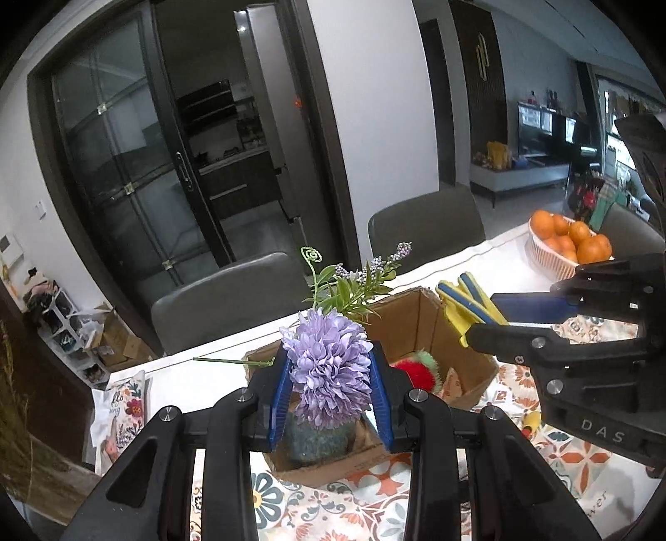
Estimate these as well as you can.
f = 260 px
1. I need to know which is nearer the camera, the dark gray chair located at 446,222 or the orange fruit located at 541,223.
the orange fruit
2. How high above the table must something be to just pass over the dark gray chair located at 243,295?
around 105 mm
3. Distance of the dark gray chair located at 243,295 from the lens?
around 518 mm
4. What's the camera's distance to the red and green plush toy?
around 296 mm
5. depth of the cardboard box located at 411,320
around 333 mm
